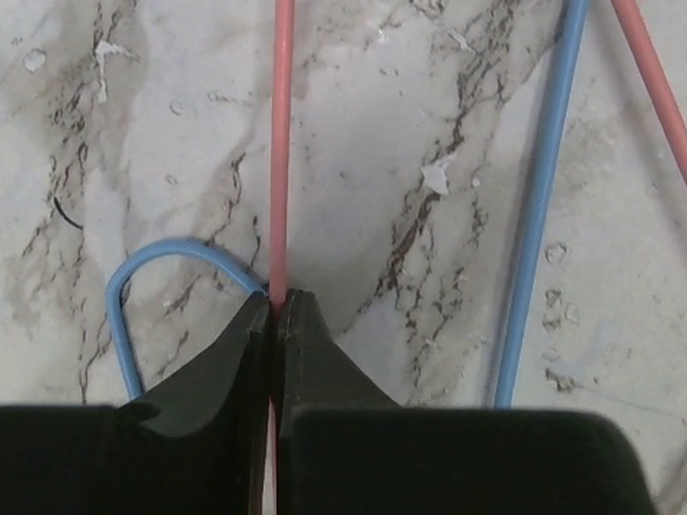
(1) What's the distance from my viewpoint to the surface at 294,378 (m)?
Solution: about 0.089 metres
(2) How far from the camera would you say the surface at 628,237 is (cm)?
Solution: about 15.1 centimetres
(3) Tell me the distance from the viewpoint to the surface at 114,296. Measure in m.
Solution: about 0.154 metres
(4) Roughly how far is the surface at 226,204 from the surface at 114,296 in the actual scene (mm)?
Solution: about 41 millimetres
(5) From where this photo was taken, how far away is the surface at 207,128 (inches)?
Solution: about 5.7 inches
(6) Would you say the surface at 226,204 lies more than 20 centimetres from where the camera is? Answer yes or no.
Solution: no
